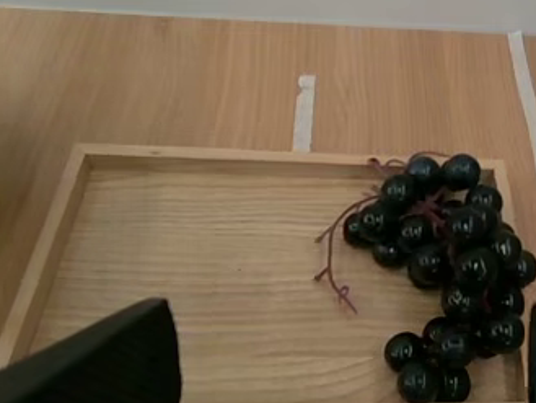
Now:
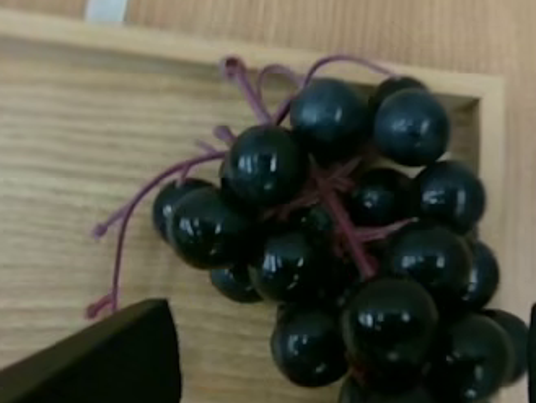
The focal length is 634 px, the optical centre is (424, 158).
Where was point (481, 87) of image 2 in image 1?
[493, 164]
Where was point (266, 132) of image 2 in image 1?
[398, 176]
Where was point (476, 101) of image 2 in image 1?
[492, 171]
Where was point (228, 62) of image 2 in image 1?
[370, 160]
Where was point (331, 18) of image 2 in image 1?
[411, 150]
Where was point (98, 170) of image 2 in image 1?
[310, 220]
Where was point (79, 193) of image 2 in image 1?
[303, 231]
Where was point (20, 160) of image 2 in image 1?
[274, 219]
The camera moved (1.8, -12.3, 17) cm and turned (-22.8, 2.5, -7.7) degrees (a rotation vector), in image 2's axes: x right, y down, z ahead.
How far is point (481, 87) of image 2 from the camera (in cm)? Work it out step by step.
Match in image 1: (493, 164)
Lens distortion: small
Without the rotation = (493, 164) rotated by (22.8, -2.5, 7.7) degrees = (486, -92)
Disparity in y = -92 - 87 = -179 px
Pixels from centre = -92 - 158 = -250 px
Depth = (focal length * move down - pixels from centre * move ahead) / disparity = (634 * (-12.3) - (-250) * 17) / (-179) = (-7798.2 - (-4250)) / (-179) = -3548.2 / (-179) = 19.8 cm
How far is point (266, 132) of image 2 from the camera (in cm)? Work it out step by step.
Match in image 1: (398, 176)
Lens distortion: small
Without the rotation = (398, 176) rotated by (22.8, -2.5, 7.7) degrees = (383, -93)
Disparity in y = -93 - 132 = -225 px
Pixels from centre = -93 - 158 = -251 px
Depth = (focal length * move down - pixels from centre * move ahead) / disparity = (634 * (-12.3) - (-251) * 17) / (-225) = (-7798.2 - (-4267)) / (-225) = -3531.2 / (-225) = 15.7 cm
